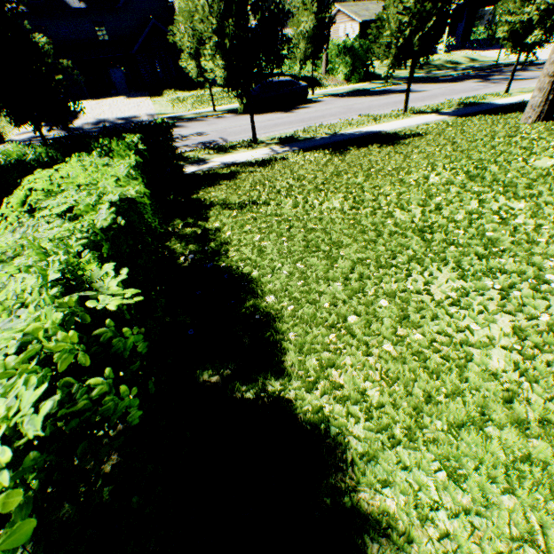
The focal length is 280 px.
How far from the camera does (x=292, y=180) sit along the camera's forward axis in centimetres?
761

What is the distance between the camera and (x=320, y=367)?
2394 mm

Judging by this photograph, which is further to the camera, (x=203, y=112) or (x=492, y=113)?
(x=203, y=112)

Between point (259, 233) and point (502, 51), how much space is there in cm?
5014

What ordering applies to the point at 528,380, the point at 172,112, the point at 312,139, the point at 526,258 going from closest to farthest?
the point at 528,380 → the point at 526,258 → the point at 312,139 → the point at 172,112

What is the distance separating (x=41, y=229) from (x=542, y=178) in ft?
24.6

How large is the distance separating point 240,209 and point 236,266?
246 cm

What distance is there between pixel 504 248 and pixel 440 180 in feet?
10.2

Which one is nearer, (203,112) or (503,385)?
(503,385)

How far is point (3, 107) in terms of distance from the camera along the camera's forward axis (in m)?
8.65

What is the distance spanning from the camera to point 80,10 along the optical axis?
27071 millimetres

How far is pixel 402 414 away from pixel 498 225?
3.43 metres

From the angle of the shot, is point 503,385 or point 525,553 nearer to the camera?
point 525,553

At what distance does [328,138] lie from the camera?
39.4 ft

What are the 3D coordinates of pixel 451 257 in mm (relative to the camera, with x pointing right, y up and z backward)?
(2158, 237, -3481)

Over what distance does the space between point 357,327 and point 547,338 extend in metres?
1.51

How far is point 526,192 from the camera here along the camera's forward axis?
15.8 feet

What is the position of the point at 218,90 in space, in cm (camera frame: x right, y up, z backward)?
(-572, 1854, -2829)

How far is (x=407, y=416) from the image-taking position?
1913 mm

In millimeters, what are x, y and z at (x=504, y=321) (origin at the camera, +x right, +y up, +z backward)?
(2093, -410, -2581)

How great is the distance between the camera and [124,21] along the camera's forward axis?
28.8 m

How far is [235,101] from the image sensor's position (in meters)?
24.6

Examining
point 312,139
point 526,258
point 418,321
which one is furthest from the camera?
point 312,139
